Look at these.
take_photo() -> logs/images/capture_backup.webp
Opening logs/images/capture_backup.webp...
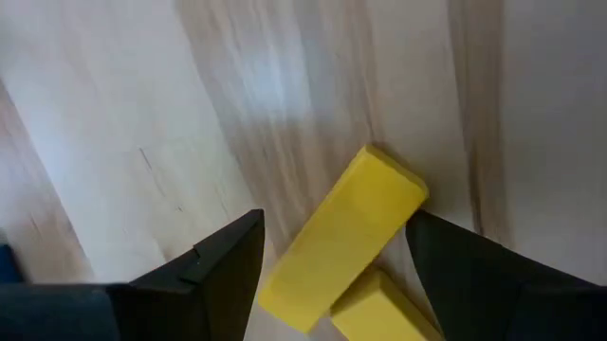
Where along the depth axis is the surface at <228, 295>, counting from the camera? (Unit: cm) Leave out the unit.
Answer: 7.2
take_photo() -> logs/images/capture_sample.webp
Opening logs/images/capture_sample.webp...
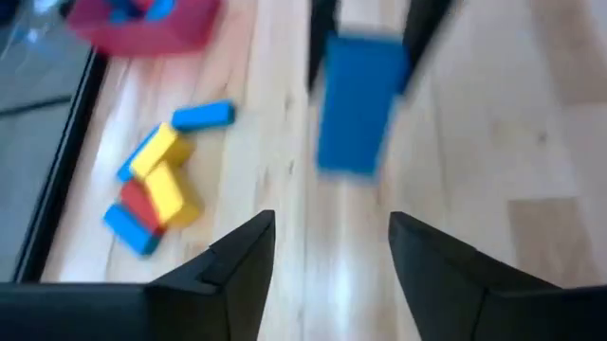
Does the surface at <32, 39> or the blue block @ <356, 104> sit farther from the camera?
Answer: surface at <32, 39>
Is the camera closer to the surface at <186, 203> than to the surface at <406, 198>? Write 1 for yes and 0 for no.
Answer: 0
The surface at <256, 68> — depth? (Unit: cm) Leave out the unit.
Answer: 36.5
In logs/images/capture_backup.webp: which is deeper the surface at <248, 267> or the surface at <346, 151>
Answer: surface at <346, 151>
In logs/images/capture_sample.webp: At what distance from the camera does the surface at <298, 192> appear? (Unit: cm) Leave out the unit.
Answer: 29.5
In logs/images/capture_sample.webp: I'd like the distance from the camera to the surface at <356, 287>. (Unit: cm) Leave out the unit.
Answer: 25.0
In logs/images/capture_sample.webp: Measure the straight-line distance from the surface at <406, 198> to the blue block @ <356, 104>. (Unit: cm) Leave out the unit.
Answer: 16.1
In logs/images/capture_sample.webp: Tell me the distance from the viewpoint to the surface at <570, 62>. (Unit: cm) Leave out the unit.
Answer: 25.6
